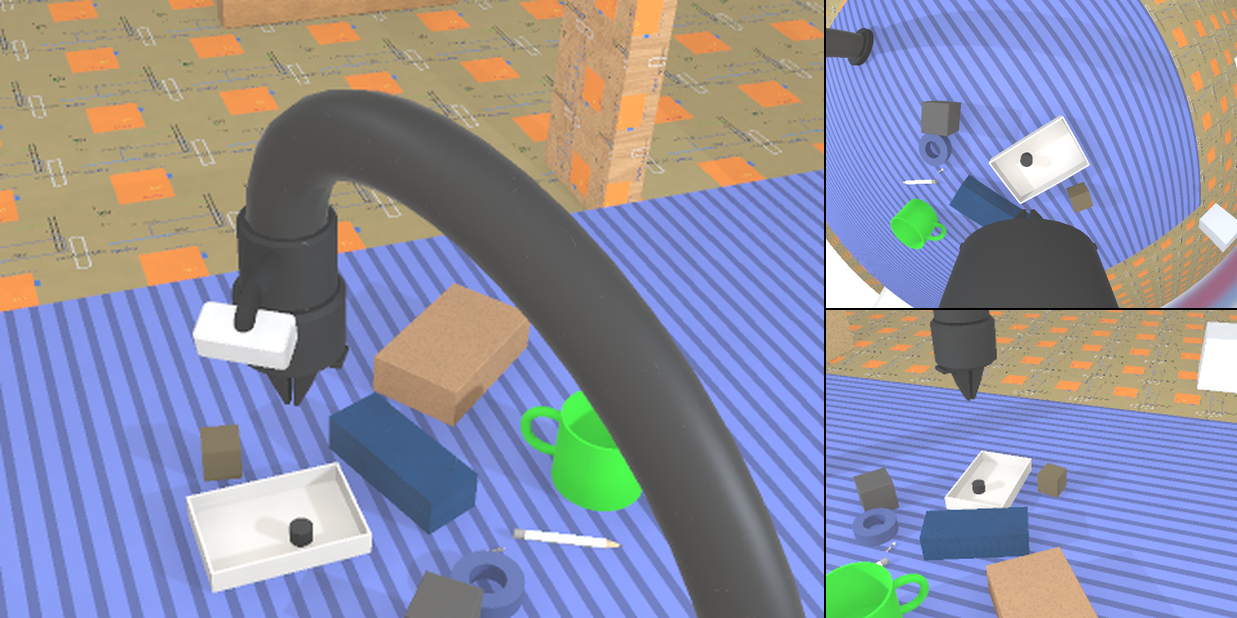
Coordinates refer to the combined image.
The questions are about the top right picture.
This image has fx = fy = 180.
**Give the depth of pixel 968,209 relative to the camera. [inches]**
11.7

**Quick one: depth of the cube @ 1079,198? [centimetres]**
29.5

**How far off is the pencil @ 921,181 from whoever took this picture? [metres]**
0.316

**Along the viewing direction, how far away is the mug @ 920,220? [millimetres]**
294

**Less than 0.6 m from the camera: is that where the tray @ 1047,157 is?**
Yes

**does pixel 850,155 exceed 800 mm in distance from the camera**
No

